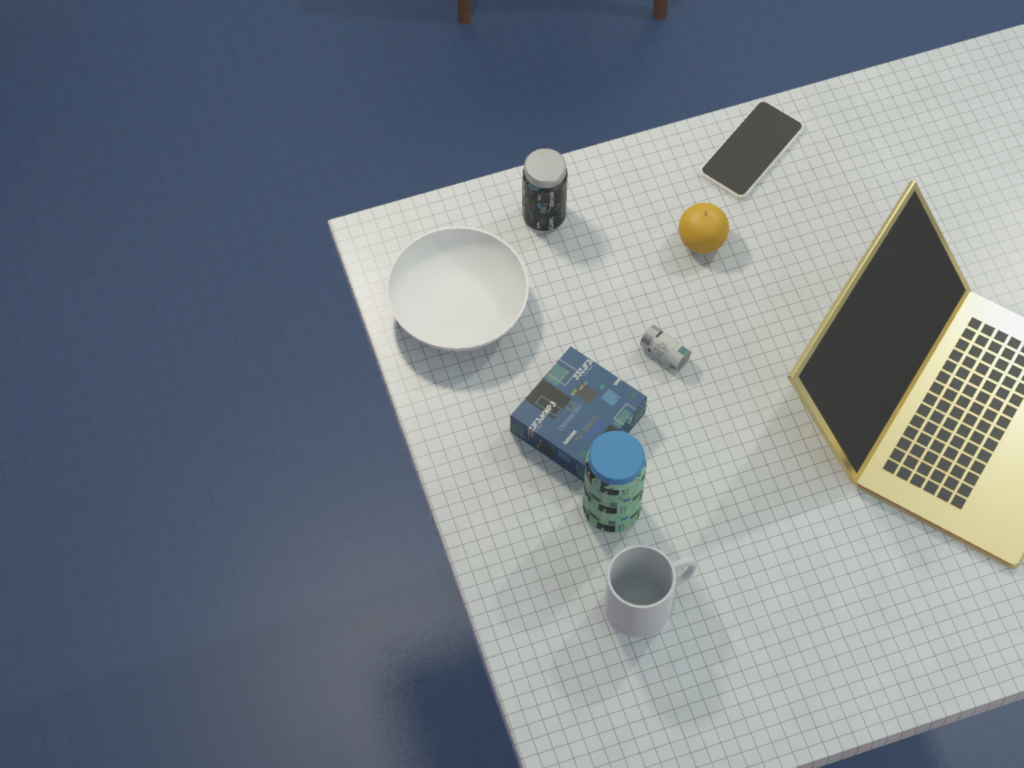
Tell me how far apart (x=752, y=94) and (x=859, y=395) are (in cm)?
150.4

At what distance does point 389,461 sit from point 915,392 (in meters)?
1.196

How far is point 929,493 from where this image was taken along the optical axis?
8.920 ft

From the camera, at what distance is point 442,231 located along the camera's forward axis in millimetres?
2864

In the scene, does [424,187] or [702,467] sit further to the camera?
[424,187]

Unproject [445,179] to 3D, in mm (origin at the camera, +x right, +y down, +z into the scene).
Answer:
(-124, -381, 4006)

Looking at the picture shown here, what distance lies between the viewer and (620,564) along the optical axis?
2.621 meters

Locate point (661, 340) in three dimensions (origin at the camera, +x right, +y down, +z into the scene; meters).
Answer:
(0.195, -0.057, 2.802)

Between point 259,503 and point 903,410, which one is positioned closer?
point 903,410

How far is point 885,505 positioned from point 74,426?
5.293 feet

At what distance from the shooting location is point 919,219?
2.757 metres

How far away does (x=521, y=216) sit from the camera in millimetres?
2933

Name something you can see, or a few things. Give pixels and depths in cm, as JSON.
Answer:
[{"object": "mug", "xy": [642, 589], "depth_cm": 266.4}]

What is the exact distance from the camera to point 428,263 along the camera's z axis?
2.877 m

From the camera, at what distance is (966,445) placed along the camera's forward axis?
2.750 m

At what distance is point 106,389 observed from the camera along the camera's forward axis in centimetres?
379.2

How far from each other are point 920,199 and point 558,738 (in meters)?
0.829
